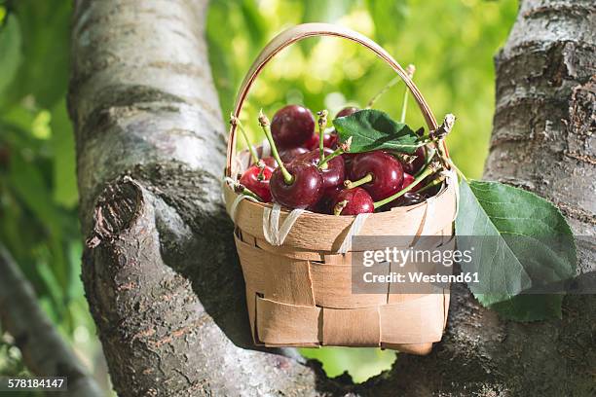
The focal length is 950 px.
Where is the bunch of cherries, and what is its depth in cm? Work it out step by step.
Location: (329, 169)
Edge pixels: (251, 154), (436, 189)
Span in the image = √((436 - 251)² + (189 - 154)²) = 188 px
Real span ≈ 9.2 cm
Depth = focal length · real span / span in the image = 950 · 9.2 / 188 = 46.5 cm
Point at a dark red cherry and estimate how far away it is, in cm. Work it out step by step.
Location: (378, 173)
Edge pixels: (355, 157), (399, 189)
Span in the image = √((399 - 355)² + (189 - 157)²) = 54 px
Real span ≈ 2.6 cm
Depth = focal length · real span / span in the image = 950 · 2.6 / 54 = 45.7 cm
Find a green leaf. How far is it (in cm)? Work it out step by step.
Location: (514, 248)
Edge pixels: (480, 181), (548, 317)
Span in the image = √((548 - 480)² + (317 - 181)²) = 152 px
Real span ≈ 7.5 cm
Depth = focal length · real span / span in the image = 950 · 7.5 / 152 = 46.9 cm
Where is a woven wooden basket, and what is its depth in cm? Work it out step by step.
Location: (315, 242)
Edge pixels: (282, 32), (353, 344)
Span in the image = √((353 - 282)² + (344 - 32)²) = 320 px
Real span ≈ 15.3 cm
Depth = focal length · real span / span in the image = 950 · 15.3 / 320 = 45.4 cm
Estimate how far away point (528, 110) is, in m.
0.533
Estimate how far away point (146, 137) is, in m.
0.550
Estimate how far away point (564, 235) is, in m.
0.466
